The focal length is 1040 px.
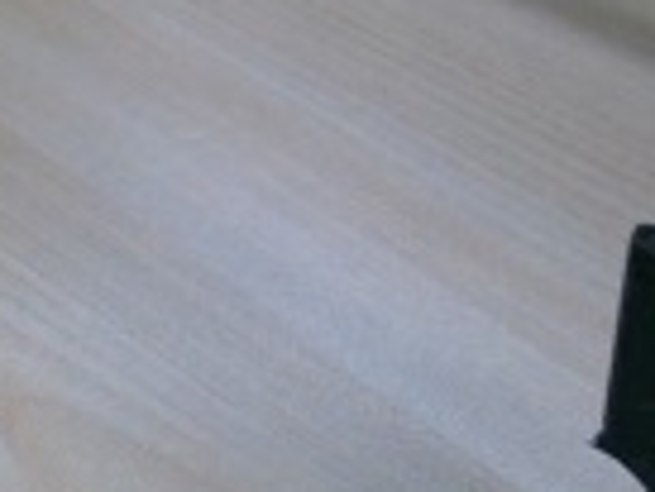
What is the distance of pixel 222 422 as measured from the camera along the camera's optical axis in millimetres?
155

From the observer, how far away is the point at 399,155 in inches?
6.83

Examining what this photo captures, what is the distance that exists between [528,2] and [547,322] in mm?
59

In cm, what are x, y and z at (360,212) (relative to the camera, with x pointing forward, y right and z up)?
(16.9, 0.5, 0.5)

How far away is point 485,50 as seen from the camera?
0.596 feet

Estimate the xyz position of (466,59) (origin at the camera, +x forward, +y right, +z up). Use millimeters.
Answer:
(181, 22, 31)

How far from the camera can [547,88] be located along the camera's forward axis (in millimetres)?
177

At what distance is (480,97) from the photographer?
177mm

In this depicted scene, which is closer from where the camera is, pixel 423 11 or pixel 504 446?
pixel 504 446

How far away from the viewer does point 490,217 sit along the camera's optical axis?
0.548ft

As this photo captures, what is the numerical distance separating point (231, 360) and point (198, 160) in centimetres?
3.7

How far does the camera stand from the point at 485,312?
0.160m

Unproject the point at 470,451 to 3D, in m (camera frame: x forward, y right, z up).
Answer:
(0.151, 0.019, -0.028)

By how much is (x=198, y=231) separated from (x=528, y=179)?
52 millimetres

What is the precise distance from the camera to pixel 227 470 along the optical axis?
0.498 ft

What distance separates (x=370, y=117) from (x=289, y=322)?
1.53 inches

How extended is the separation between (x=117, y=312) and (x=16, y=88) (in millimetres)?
52

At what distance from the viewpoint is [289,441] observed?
15.3 centimetres

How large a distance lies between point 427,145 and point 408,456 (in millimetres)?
51
